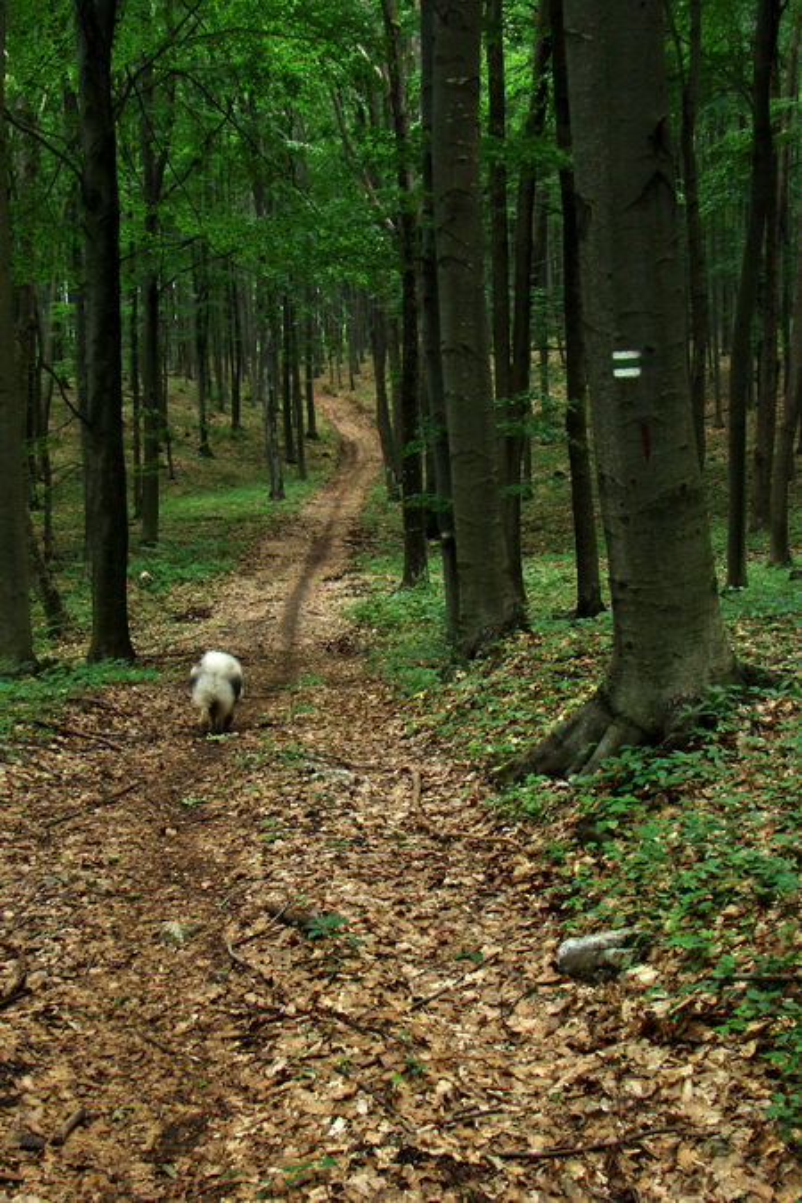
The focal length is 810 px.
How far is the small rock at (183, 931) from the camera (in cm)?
459.8
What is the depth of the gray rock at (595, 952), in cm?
383.8
